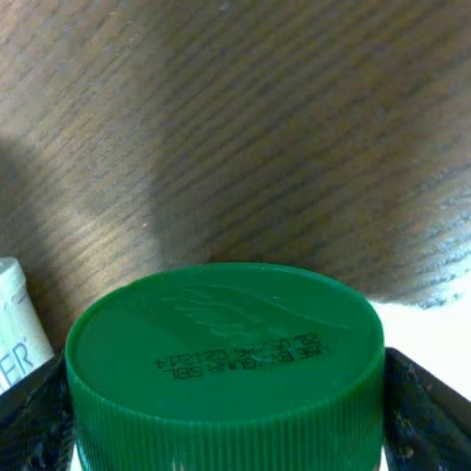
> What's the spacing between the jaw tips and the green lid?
20 millimetres
